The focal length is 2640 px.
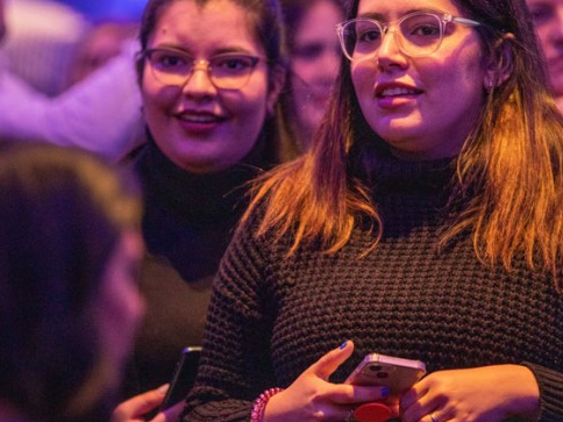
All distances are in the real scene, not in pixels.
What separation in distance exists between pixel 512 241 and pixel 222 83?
1242mm

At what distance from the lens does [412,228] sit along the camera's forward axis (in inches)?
187

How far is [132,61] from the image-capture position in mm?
7293

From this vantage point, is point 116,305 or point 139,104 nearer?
point 116,305

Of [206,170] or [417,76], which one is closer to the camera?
[417,76]

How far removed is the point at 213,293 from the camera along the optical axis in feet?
16.2

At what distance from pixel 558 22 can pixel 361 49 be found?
1690 millimetres

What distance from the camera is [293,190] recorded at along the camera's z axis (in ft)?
16.6

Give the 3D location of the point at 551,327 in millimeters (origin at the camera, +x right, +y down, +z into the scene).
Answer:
(454, 195, 4436)

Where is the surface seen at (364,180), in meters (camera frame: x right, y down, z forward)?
(0.16, -0.06, 4.98)

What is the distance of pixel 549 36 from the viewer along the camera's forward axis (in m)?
6.55

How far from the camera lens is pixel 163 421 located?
5.14m

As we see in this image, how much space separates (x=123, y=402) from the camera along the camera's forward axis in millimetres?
5242

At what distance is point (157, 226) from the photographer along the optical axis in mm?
5649

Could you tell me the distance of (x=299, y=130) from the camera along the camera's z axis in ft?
19.6

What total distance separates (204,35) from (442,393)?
1.66 m

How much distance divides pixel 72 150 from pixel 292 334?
1.31m

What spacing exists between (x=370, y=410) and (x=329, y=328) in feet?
1.03

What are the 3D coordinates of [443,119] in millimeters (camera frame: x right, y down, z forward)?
(295, -167, 4796)

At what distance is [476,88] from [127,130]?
2.54 metres

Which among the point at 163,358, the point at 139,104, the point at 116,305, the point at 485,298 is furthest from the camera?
the point at 139,104

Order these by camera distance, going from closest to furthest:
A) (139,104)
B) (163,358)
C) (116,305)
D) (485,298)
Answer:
(116,305) → (485,298) → (163,358) → (139,104)
